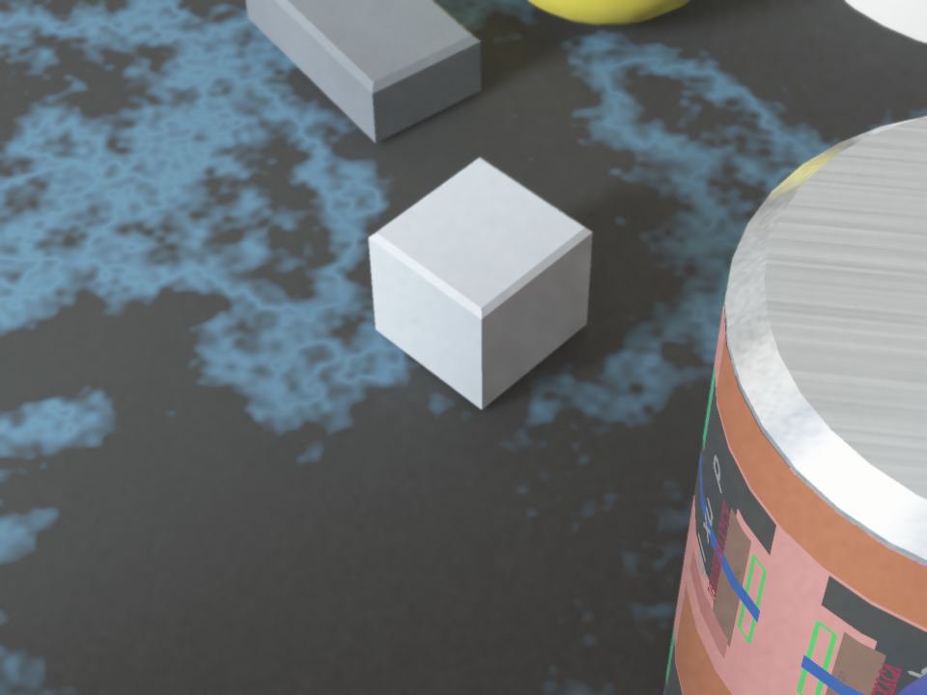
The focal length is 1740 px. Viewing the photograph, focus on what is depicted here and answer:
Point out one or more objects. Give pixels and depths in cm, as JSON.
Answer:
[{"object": "block", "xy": [481, 281], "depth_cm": 31.1}]

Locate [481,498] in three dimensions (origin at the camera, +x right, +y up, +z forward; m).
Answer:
(0.003, -0.027, 0.315)

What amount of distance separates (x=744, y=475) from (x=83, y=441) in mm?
161

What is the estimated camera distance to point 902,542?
0.594 ft

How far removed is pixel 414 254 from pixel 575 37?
10.4 cm

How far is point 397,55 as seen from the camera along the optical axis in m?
0.37

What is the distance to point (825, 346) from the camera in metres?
0.19

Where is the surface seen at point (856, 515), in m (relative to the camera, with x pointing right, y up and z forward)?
(0.042, -0.018, 0.184)

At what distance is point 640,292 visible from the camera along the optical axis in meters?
0.35

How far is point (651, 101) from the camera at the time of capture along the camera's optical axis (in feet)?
1.26

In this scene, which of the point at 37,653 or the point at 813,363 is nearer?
the point at 813,363

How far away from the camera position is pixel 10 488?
318 millimetres

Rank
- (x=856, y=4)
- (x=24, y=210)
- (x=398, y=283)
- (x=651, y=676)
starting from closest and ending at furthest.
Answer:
(x=651, y=676)
(x=398, y=283)
(x=24, y=210)
(x=856, y=4)

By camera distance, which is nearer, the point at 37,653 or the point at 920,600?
the point at 920,600

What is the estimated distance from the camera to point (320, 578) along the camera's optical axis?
304mm

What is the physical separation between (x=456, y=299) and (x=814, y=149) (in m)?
0.10

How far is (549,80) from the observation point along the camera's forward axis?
388 millimetres

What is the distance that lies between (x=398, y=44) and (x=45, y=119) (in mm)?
80
